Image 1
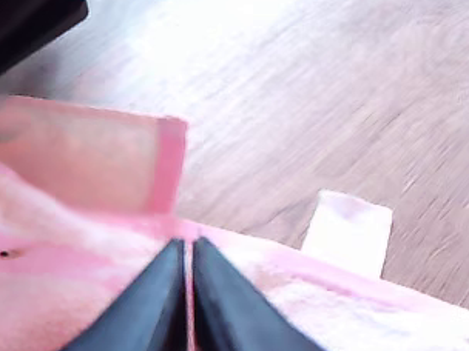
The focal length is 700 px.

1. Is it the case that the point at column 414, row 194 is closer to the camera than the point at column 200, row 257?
No
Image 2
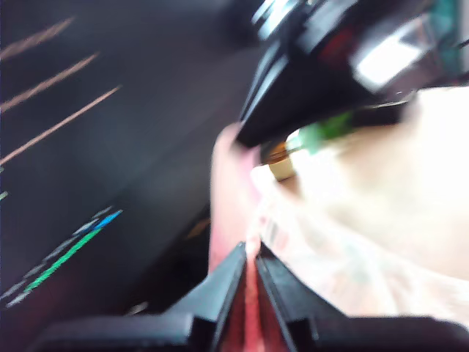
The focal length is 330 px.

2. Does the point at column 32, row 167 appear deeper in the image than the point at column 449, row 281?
No
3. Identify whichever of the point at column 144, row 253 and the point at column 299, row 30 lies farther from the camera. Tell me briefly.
The point at column 144, row 253 is farther.
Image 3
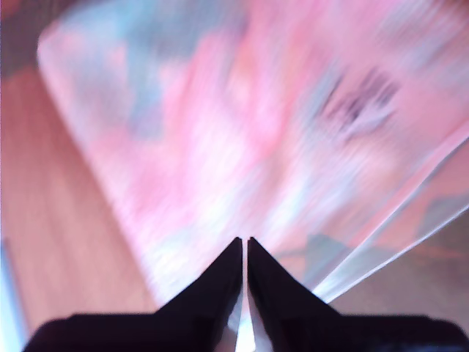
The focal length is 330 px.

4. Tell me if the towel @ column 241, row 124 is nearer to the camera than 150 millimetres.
No
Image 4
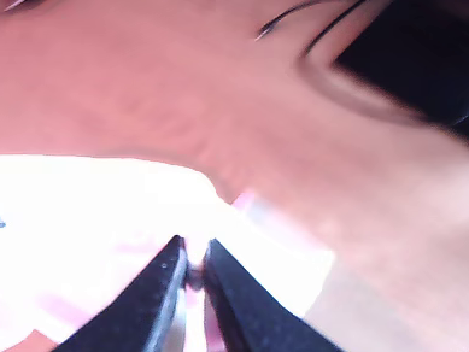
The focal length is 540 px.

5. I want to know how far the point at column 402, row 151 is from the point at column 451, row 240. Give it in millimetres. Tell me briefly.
That's roughly 95 millimetres.
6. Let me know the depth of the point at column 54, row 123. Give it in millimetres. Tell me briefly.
Maybe 583 millimetres.
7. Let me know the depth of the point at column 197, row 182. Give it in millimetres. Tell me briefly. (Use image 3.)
215 millimetres from the camera.
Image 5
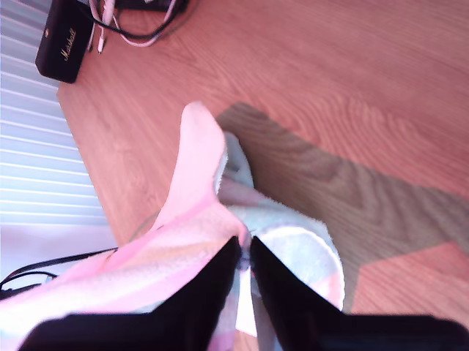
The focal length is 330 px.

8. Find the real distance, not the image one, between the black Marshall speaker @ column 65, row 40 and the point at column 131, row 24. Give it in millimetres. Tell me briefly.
It comes to 206 millimetres.
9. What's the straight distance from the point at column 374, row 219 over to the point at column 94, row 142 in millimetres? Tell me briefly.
Best guess: 513 millimetres.
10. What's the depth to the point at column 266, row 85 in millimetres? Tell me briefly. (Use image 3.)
206 millimetres from the camera.
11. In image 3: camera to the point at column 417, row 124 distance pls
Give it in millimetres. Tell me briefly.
Roughly 178 millimetres.
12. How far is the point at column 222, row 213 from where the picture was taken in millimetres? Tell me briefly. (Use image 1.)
I'd say 284 millimetres.
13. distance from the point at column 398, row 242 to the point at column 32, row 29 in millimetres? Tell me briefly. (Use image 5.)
I'd say 834 millimetres.
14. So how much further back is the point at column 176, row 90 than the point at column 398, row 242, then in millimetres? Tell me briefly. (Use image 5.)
Roughly 207 millimetres.
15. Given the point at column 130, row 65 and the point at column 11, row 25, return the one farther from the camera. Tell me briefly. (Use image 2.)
That would be the point at column 130, row 65.
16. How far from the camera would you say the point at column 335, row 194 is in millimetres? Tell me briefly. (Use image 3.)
Its depth is about 187 millimetres.
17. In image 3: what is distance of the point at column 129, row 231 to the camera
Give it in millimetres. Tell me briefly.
It's about 227 millimetres away.
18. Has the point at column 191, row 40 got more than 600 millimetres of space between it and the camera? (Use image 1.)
No
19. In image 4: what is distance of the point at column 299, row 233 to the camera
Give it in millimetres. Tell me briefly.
It's roughly 514 millimetres from the lens.
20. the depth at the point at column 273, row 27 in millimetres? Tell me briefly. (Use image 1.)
392 millimetres, roughly.
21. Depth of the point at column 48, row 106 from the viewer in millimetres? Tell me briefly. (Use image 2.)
268 millimetres or so.
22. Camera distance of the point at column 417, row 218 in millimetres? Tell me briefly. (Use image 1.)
296 millimetres, roughly.
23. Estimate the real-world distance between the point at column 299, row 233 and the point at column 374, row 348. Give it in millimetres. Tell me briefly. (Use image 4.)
Best guess: 112 millimetres.
